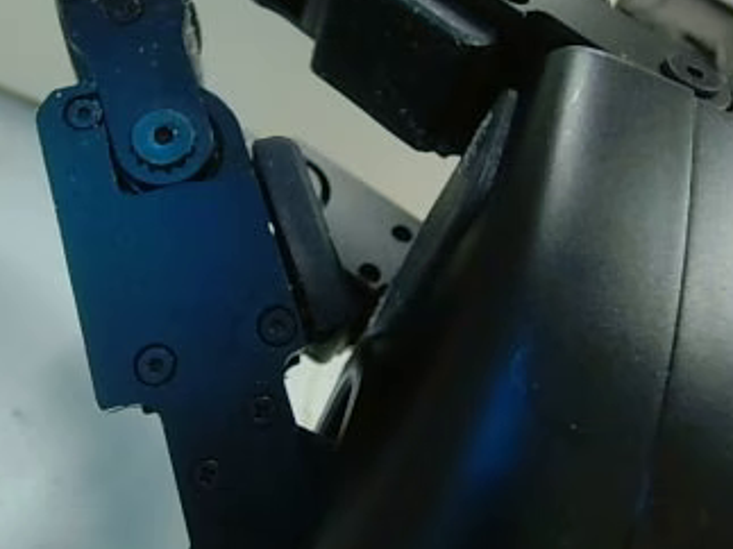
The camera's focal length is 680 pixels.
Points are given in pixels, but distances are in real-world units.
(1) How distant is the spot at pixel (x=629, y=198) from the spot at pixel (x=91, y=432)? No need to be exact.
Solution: Approx. 122 mm
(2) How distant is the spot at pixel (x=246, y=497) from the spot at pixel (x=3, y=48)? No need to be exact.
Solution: Approx. 177 mm
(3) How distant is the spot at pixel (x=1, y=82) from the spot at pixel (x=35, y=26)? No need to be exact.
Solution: Approx. 23 mm
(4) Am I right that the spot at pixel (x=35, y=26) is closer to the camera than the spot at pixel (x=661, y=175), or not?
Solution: Nope
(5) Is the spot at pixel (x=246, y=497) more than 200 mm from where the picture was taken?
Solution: Nope
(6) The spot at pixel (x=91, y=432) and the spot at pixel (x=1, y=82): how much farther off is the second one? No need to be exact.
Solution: Approx. 54 mm
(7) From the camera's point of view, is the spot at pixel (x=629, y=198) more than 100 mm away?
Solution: Nope
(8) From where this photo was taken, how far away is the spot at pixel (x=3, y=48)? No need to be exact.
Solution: Approx. 191 mm
